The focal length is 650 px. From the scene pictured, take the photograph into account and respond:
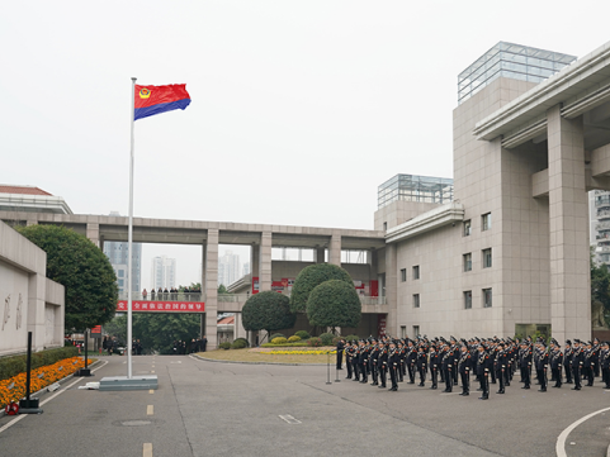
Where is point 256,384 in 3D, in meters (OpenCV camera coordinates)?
(-1.65, 5.36, 22.41)

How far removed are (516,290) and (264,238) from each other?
23.8 m

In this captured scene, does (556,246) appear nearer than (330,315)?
Yes

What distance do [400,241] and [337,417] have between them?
3988cm

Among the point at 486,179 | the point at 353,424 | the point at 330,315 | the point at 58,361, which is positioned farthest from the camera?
the point at 330,315

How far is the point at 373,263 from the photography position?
6143 centimetres

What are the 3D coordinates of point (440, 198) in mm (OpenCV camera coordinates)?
(12417, -2783, 59432)

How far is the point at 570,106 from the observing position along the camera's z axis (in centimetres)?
3023

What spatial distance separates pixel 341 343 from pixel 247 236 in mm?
29304

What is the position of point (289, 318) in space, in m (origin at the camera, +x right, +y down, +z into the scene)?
(-1.19, 7.10, 51.36)

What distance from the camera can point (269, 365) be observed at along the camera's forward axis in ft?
116

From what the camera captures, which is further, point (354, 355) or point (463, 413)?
point (354, 355)

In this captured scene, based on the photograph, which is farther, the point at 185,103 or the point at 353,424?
the point at 185,103

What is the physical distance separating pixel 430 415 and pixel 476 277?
88.0ft

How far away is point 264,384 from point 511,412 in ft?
33.0

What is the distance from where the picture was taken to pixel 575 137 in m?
31.3

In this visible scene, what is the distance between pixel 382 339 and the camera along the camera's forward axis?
76.0 feet

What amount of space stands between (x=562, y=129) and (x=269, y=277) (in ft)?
96.8

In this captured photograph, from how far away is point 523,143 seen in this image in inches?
1460

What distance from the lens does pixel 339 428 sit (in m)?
12.4

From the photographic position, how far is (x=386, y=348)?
2139 cm

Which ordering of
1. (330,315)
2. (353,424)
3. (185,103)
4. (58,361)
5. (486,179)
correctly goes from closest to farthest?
(353,424) → (185,103) → (58,361) → (486,179) → (330,315)

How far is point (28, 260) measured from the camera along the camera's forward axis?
24080 millimetres
